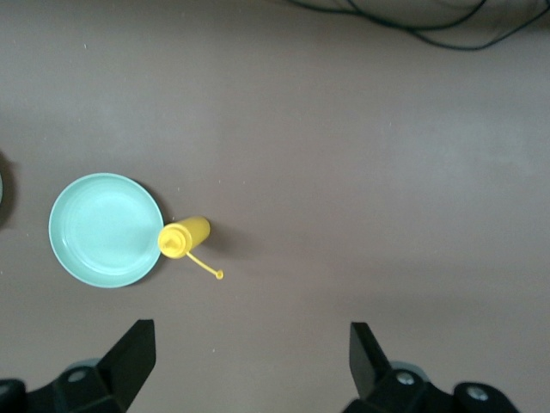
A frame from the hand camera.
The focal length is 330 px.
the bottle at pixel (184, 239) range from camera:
45 centimetres.
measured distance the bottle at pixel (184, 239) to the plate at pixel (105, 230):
23 centimetres.
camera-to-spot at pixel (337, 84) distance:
58 centimetres.
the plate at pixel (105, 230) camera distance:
59 centimetres.
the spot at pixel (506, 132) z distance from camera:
59 centimetres.
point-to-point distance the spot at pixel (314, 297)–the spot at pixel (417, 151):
32 centimetres.
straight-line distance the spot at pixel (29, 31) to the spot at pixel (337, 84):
53 centimetres.
